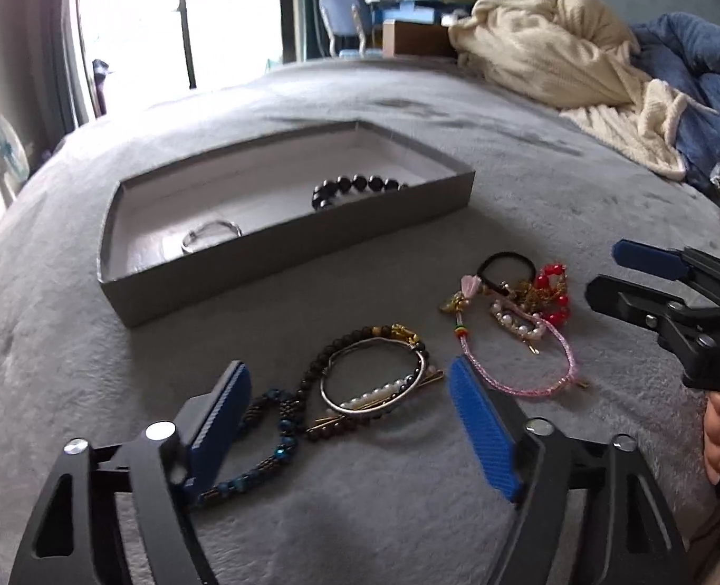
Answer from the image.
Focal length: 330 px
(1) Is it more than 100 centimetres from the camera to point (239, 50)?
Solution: Yes.
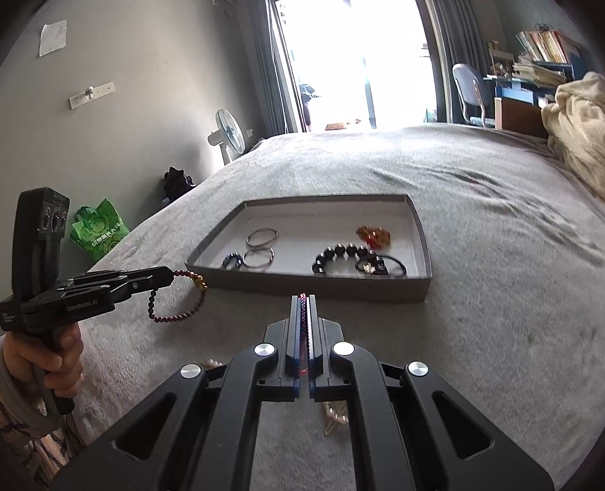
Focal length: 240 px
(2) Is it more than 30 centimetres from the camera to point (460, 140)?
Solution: Yes.
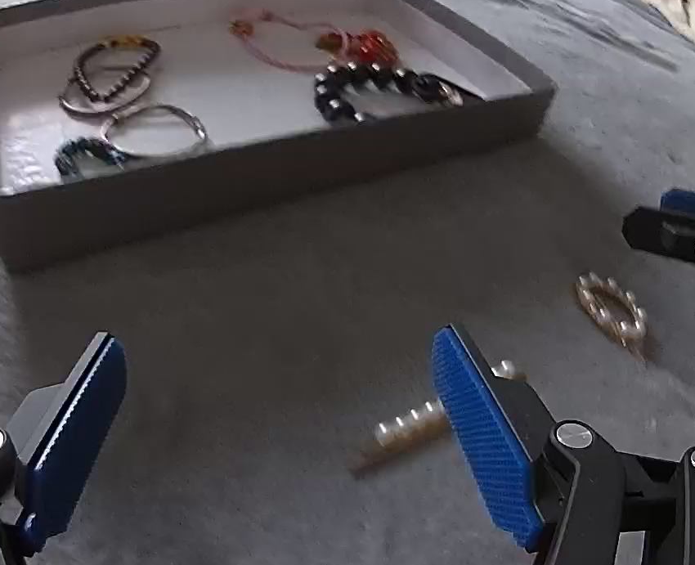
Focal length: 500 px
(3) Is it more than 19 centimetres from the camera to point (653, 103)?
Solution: Yes.
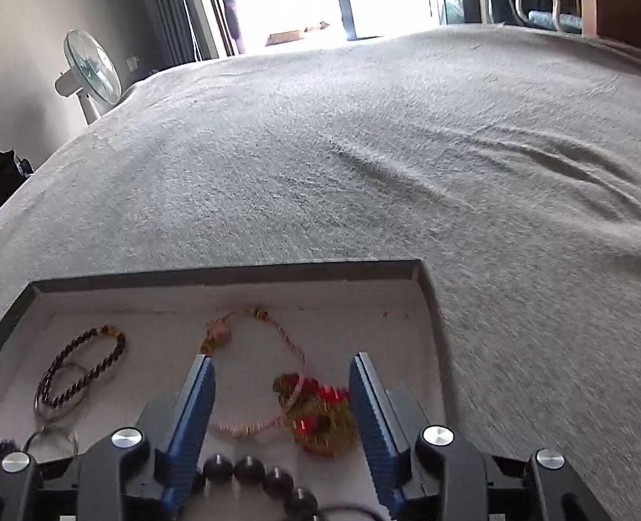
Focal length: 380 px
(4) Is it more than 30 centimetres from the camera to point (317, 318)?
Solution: No.
